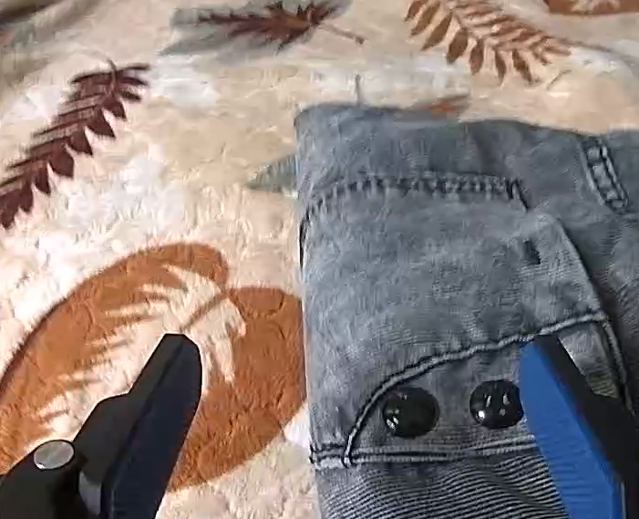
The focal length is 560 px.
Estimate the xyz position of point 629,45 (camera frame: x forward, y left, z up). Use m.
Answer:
(0.389, -0.258, 0.174)

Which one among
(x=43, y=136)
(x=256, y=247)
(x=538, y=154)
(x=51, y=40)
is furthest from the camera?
(x=51, y=40)

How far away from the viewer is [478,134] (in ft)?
0.722

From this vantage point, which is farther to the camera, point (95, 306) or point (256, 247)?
point (256, 247)

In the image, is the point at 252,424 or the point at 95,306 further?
the point at 95,306

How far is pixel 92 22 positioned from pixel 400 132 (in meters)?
0.333

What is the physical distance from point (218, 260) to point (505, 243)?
128 mm

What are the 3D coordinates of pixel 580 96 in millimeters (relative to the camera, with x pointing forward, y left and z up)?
(313, -164, 100)

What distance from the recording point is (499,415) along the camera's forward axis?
5.46 inches

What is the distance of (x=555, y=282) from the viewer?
16.4cm

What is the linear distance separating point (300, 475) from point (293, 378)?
0.039m

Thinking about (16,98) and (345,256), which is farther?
(16,98)

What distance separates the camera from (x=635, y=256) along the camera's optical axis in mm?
172

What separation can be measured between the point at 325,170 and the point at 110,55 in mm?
250

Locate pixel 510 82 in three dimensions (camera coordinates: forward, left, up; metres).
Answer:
(0.345, -0.127, 0.117)

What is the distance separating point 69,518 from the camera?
6.7 cm

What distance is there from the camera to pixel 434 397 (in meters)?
0.144

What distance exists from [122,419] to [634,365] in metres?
0.139

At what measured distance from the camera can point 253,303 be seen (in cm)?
23.2

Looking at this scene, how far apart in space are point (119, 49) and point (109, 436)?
0.375m

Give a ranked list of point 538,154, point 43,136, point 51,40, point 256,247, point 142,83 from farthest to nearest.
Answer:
point 51,40
point 142,83
point 43,136
point 256,247
point 538,154

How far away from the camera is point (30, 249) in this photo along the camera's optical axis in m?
0.250

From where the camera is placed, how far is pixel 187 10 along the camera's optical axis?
42.8cm
